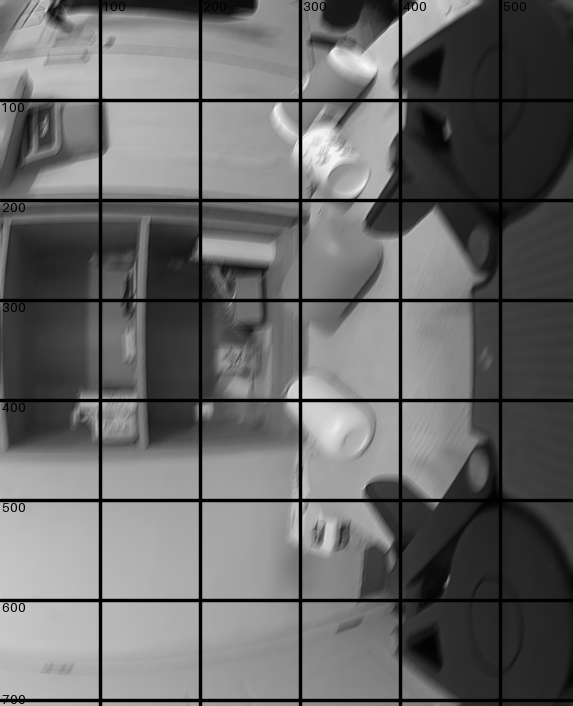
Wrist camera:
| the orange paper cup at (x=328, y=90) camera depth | 36.7cm |
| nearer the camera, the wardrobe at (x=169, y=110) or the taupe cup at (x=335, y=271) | the taupe cup |
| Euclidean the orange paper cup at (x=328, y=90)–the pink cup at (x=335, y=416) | 37.1cm |
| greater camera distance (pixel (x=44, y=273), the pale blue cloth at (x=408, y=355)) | pixel (x=44, y=273) |
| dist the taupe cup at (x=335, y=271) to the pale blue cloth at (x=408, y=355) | 10.5cm |
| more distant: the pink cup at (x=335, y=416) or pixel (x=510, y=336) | the pink cup at (x=335, y=416) |
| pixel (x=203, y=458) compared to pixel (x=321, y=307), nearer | pixel (x=321, y=307) |
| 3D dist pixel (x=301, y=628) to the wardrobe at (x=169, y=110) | 164.4cm |
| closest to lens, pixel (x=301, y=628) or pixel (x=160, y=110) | pixel (x=160, y=110) |
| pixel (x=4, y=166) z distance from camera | 46.8cm |
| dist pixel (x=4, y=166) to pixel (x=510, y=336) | 74.9cm |
